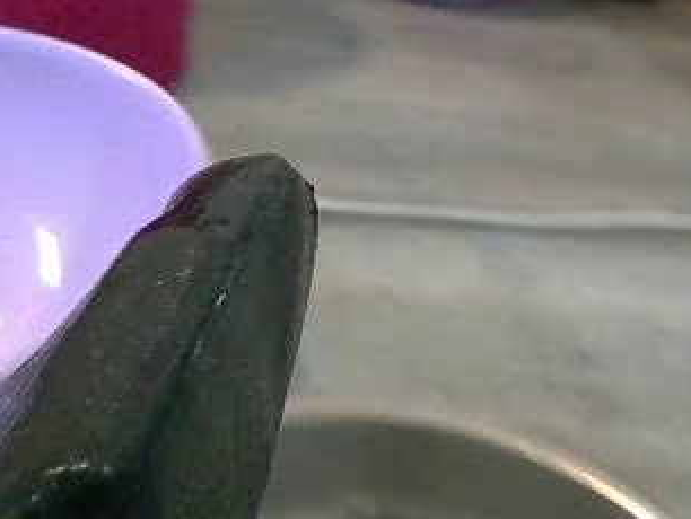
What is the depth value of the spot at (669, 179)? approx. 35.0 centimetres
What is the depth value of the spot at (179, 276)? approx. 7.4 centimetres
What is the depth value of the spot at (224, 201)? approx. 8.7 centimetres
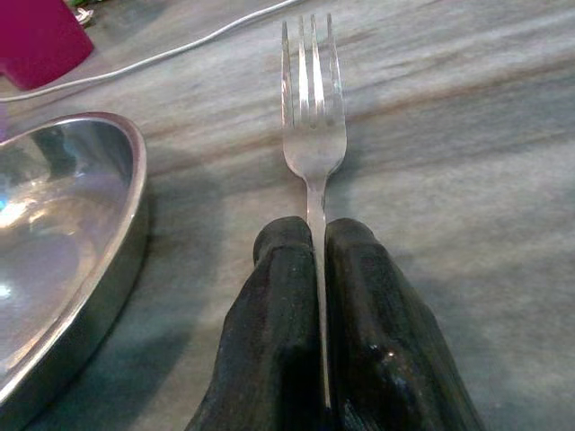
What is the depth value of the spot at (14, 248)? approx. 16.1 centimetres
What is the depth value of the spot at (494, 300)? approx. 8.4 centimetres
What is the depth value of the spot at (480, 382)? approx. 7.4 centimetres
